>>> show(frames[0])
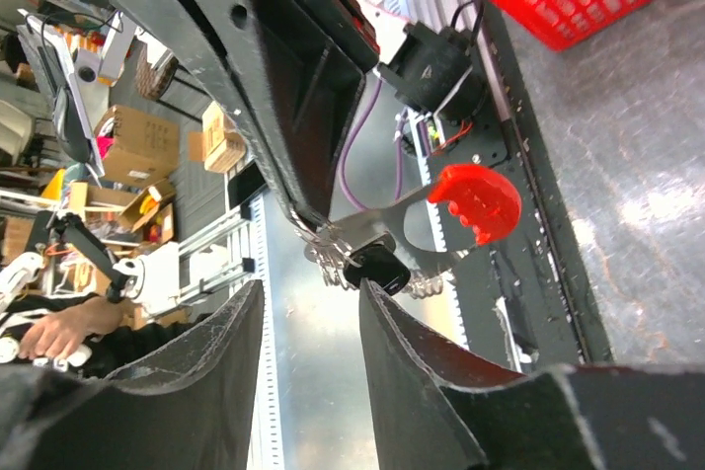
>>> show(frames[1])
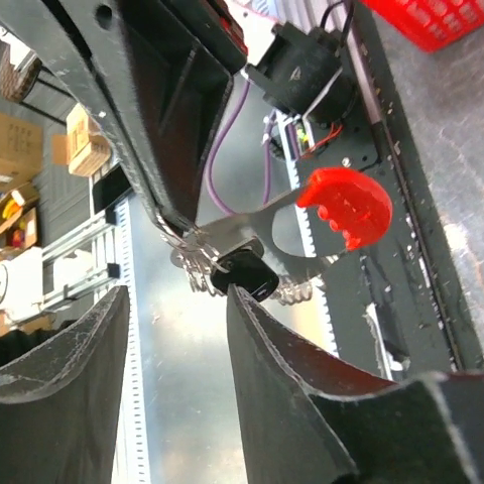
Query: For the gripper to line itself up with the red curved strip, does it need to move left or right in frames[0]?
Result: right
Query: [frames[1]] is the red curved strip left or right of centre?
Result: right
